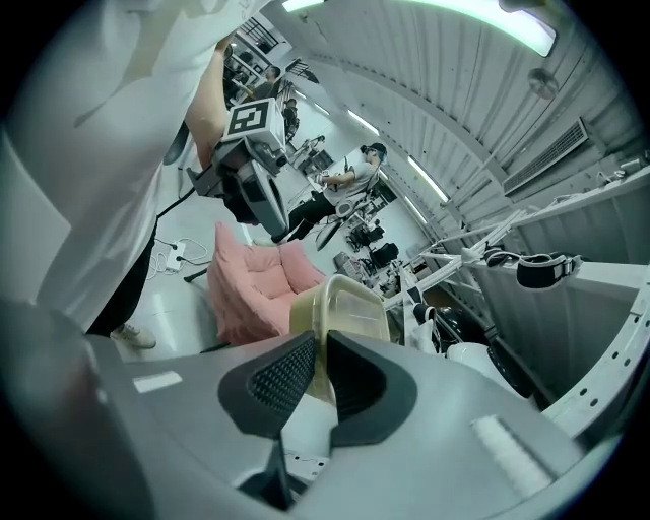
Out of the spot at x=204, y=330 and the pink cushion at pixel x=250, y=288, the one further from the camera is the spot at x=204, y=330.
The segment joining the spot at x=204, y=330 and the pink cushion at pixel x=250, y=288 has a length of 27.5 inches.
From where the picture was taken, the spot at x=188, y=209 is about 46.8 inches away.
